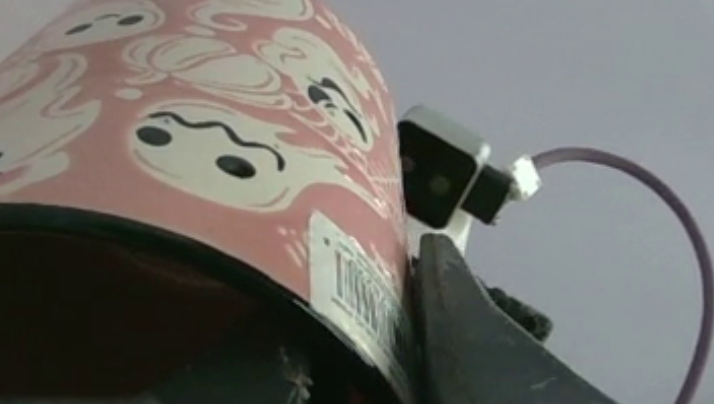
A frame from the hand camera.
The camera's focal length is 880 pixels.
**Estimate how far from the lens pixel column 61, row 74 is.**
4.8 in.

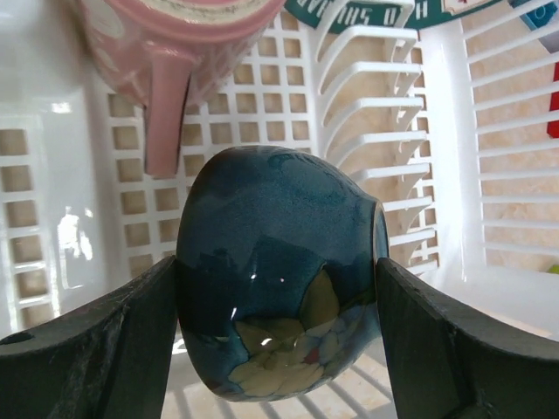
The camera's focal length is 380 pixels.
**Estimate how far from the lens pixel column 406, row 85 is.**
12.3 in.

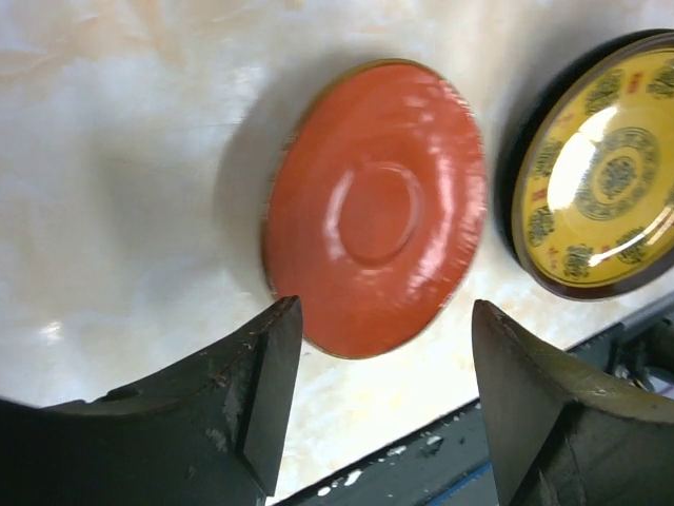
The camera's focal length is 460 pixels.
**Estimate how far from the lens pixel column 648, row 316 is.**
17.8 in.

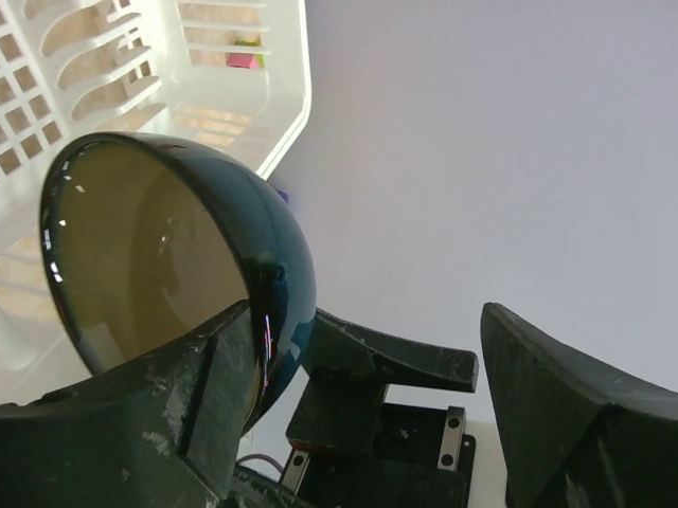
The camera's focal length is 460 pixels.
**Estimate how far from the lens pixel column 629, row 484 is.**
2.4 in.

